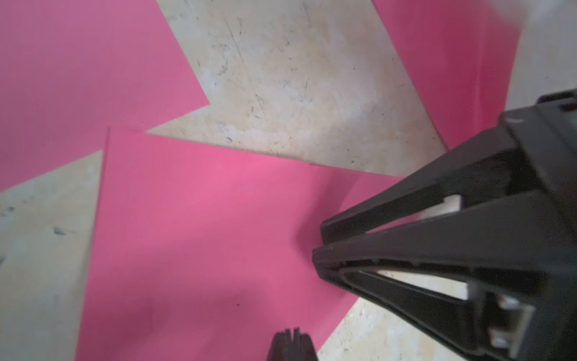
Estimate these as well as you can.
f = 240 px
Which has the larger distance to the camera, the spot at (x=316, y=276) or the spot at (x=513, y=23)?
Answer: spot at (x=513, y=23)
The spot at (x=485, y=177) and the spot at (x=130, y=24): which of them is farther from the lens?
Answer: spot at (x=130, y=24)
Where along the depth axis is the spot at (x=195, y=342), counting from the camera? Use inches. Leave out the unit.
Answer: 3.8
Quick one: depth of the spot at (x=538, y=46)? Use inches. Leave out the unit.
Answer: 8.9
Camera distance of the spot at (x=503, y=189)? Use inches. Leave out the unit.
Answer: 3.3
